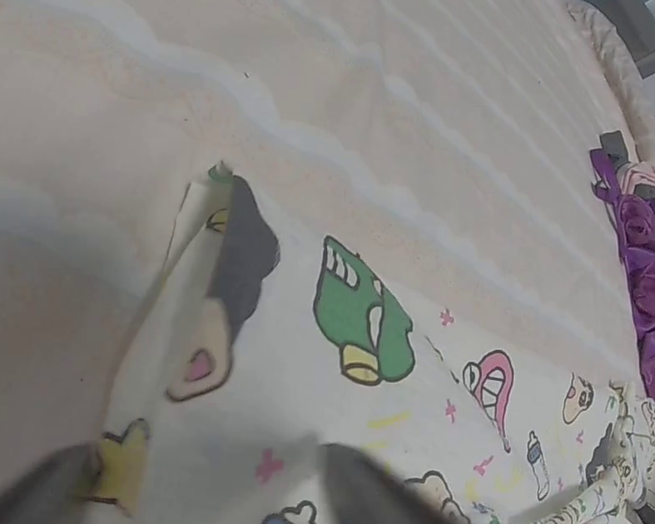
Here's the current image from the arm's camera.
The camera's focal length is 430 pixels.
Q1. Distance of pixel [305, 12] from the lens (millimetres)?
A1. 196 mm

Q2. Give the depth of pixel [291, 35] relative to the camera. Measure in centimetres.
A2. 18.2 cm

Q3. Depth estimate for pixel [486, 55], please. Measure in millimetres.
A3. 376 mm

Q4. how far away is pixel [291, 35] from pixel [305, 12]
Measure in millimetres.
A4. 26 mm

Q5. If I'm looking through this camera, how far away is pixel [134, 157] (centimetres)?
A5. 11.3 cm

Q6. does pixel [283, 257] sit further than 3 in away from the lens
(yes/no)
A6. yes

